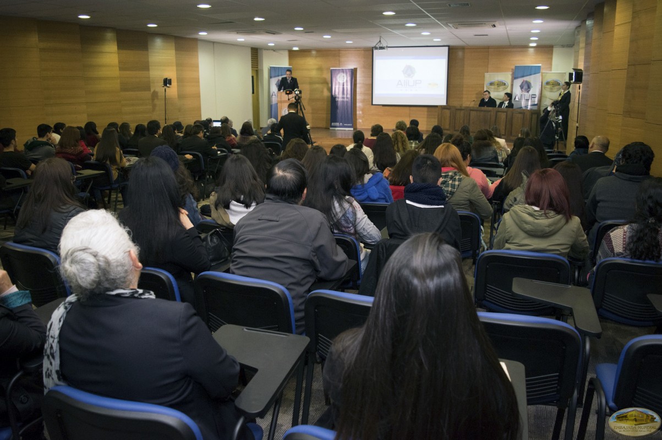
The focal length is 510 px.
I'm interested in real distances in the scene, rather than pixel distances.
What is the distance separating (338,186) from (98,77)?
1006cm

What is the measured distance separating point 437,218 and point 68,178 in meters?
2.28

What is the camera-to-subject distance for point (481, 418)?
1014 millimetres

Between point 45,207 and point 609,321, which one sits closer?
point 45,207

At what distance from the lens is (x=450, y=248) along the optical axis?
985 millimetres

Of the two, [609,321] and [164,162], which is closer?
[164,162]

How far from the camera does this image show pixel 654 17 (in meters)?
4.61

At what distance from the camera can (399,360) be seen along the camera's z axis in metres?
0.99

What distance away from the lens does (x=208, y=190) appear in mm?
8750

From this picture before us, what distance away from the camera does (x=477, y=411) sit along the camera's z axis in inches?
39.4

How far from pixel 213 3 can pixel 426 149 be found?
420 cm

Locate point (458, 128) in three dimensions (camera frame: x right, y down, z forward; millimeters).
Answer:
(3736, -2681, 14875)

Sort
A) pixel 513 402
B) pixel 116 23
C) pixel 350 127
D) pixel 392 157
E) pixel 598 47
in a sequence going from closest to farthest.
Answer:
pixel 513 402, pixel 392 157, pixel 598 47, pixel 116 23, pixel 350 127

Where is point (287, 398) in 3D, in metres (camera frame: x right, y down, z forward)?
(-0.23, 0.95, 2.71)

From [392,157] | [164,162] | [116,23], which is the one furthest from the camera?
[116,23]

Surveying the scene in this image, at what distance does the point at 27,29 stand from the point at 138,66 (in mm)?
2993

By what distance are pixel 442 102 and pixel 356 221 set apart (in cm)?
1411

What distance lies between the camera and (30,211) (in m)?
3.08

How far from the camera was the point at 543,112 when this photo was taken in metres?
13.0

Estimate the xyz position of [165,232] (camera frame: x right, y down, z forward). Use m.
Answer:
(-0.82, 0.06, 2.52)

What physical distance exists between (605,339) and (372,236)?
1.72m

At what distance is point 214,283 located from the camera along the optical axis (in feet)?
7.26

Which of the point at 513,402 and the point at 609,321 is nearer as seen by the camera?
the point at 513,402
